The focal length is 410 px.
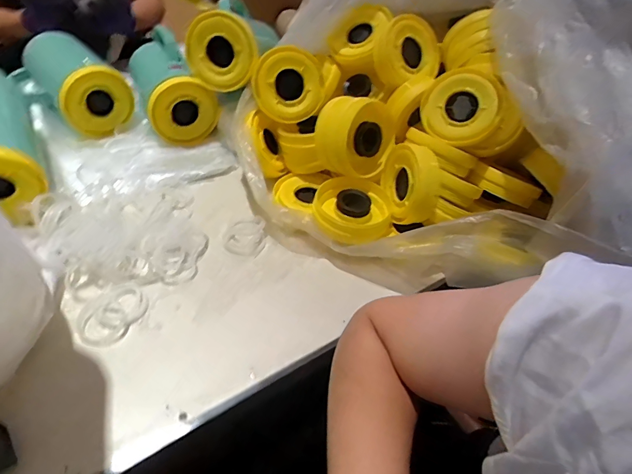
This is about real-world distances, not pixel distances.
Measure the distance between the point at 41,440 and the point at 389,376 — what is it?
0.395m

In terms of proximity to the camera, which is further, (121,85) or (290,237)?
(121,85)

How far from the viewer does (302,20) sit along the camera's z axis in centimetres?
95.4

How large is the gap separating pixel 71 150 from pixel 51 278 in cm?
29.6

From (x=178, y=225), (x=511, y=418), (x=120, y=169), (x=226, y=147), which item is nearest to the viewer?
(x=511, y=418)

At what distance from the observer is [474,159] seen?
766 millimetres

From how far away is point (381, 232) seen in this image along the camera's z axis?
69.2 centimetres

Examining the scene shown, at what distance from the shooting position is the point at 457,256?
623 mm

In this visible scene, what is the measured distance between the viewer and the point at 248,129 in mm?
758

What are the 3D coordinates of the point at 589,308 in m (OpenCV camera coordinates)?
(0.139, 0.036, 0.211)

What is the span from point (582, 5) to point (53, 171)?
1071 millimetres

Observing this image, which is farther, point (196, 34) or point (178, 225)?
point (196, 34)

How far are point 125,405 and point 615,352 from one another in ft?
1.664

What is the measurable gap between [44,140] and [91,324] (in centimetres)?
40.1

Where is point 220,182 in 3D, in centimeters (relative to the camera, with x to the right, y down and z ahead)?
(-19.0, -10.8, 82.5)

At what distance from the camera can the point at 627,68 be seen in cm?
71.2

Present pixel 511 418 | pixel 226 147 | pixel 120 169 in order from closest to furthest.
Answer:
pixel 511 418 → pixel 120 169 → pixel 226 147

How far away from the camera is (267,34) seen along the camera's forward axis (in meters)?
0.960

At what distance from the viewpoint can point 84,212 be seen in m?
0.635

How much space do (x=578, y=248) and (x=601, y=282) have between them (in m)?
0.434

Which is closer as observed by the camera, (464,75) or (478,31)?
(464,75)

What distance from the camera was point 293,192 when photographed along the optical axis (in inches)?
30.52

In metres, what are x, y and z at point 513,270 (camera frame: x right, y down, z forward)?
(0.306, 0.052, 0.641)
